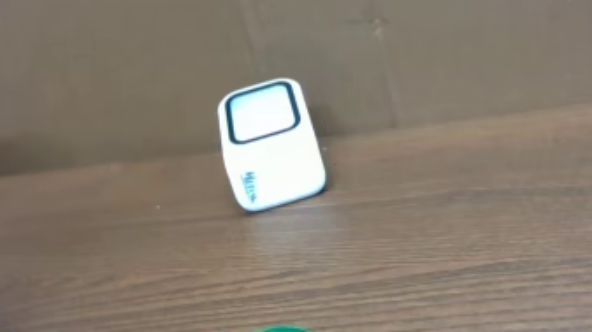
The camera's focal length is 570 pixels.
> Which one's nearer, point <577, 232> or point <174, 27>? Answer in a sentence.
The nearer one is point <577, 232>.
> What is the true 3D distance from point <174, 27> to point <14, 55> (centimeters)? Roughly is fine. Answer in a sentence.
That's roughly 27cm.
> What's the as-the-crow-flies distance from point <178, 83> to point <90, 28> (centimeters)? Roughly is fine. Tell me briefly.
About 13cm, straight-line.
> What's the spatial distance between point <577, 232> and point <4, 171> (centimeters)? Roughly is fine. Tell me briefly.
Just about 87cm.
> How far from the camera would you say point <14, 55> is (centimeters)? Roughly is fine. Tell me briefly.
81cm.
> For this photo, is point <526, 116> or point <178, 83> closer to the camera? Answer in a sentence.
The closer one is point <526, 116>.
